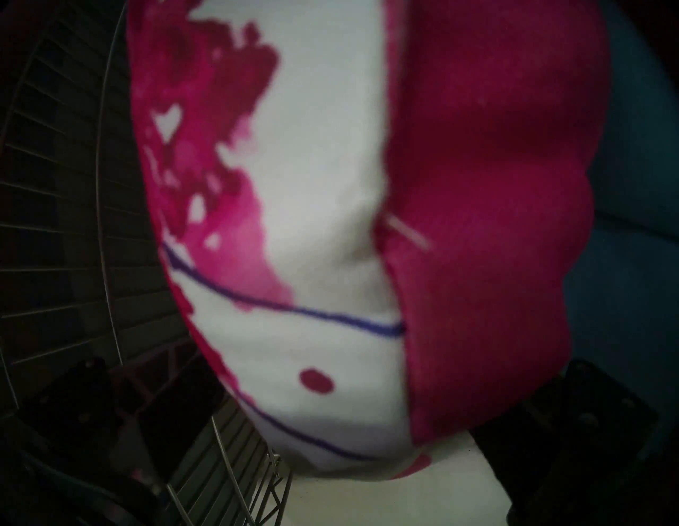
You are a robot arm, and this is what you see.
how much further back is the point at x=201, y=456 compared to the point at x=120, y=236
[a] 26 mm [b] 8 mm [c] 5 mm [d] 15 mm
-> a
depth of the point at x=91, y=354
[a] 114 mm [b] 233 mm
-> a
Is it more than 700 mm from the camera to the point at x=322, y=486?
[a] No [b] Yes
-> a
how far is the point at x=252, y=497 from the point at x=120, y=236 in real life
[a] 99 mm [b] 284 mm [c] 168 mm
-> b
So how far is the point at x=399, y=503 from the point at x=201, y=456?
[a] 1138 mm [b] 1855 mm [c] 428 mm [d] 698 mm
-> c
